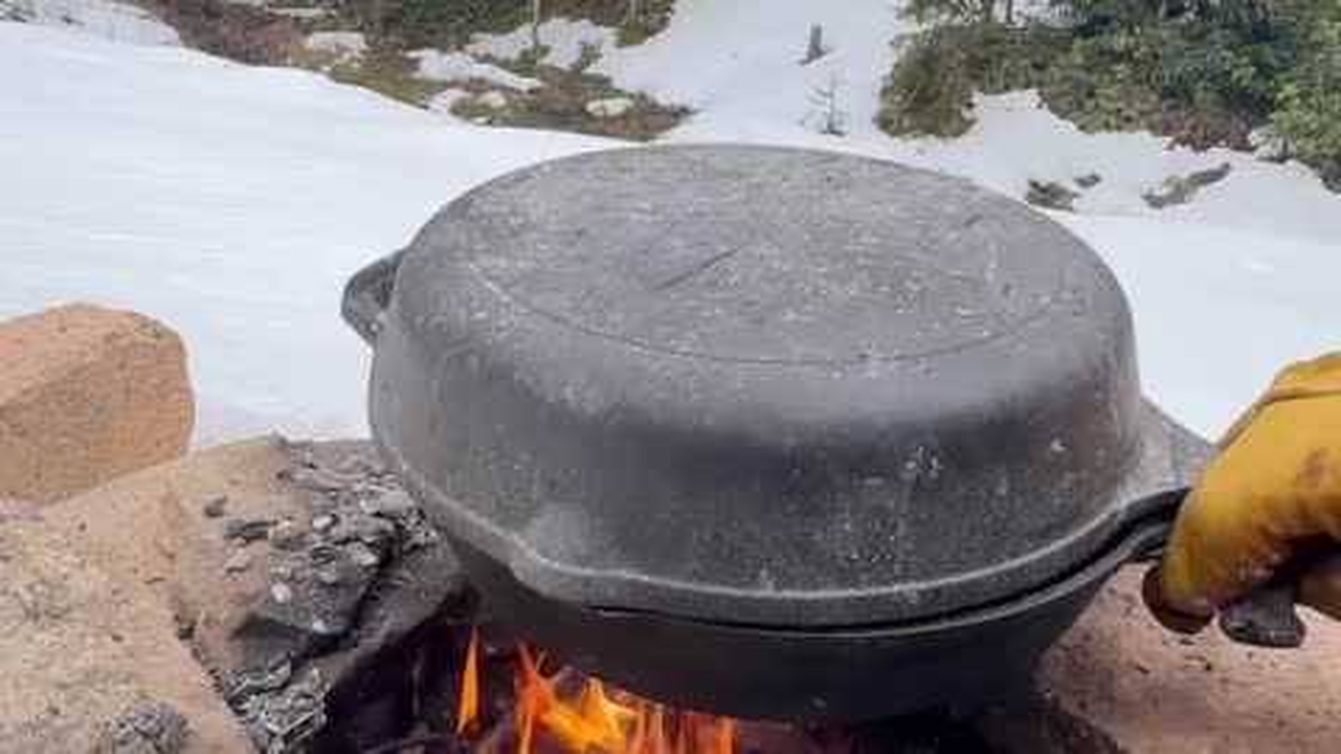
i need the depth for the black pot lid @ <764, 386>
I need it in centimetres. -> ~80.0 centimetres.
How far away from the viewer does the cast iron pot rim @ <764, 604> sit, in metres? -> ~0.795 metres.
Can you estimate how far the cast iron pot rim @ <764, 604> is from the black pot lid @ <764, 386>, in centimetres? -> ~7.3 centimetres.
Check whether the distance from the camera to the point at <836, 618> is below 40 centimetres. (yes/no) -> No.
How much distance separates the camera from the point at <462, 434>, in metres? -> ~0.831 metres.
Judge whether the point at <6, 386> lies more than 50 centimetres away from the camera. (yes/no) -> Yes.
